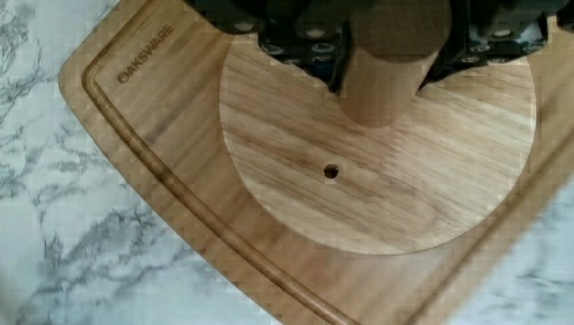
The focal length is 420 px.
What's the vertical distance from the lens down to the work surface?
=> 280mm
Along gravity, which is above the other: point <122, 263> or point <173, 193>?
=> Point <173, 193>
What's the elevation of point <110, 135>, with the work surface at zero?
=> 21mm
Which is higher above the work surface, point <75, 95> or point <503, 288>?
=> Point <75, 95>
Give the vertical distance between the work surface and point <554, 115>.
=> 20mm
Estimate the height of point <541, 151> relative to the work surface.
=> 19mm
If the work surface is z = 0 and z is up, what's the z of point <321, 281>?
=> 18mm
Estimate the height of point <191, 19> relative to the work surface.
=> 22mm
